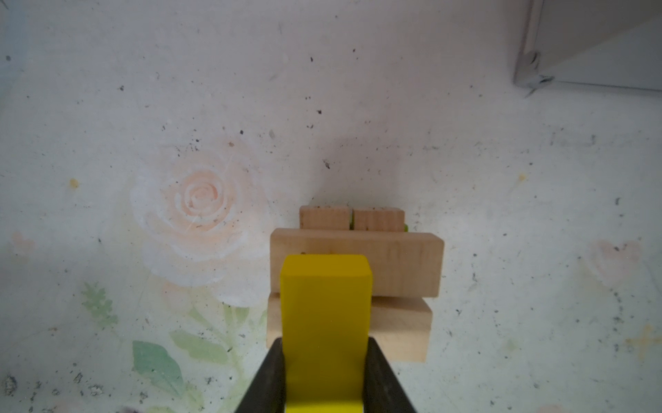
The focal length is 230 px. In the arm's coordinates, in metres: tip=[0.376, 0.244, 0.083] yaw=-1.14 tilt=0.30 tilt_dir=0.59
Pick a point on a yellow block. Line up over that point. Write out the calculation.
Yellow block: at (325, 283)
Spot straight below the gripper: (322, 350)
Offset right in the picture ≈ 0.002 m
Offset up in the picture ≈ 0.034 m
Picture right, in the arm's axes = (cos(yaw), sin(yaw)) = (cos(-1.14), sin(-1.14)) = (0.418, -0.909)
Picture up, in the arm's axes = (-sin(yaw), cos(yaw)) = (0.909, 0.418)
Move = offset right * picture right + offset up * picture up = 0.002 * (0.418, -0.909) + 0.034 * (0.909, 0.418) = (0.032, 0.012) m
New position = tip + move = (0.376, 0.244) + (0.032, 0.012) = (0.408, 0.256) m
Length of the move = sqrt(0.032^2 + 0.012^2) = 0.034 m
Lined up before the move (within 0.02 m)? 0.034 >= 0.02, so no
